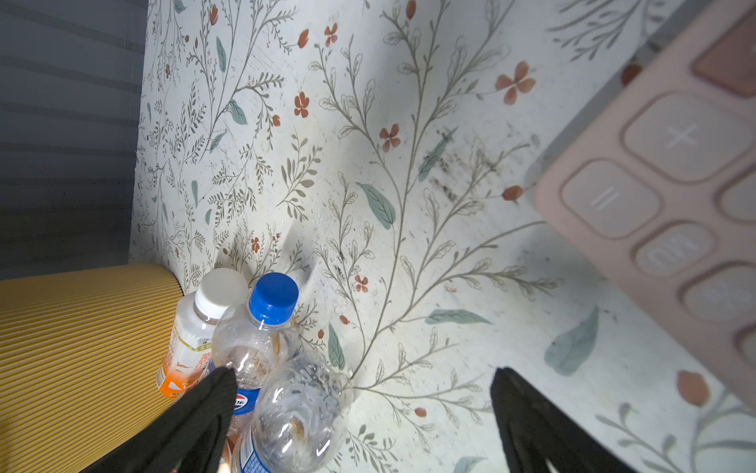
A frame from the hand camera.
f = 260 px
Q1. how far is the blue-capped bottle at (256, 337) away from the gripper tips
Round it.
A1. approx 12 cm

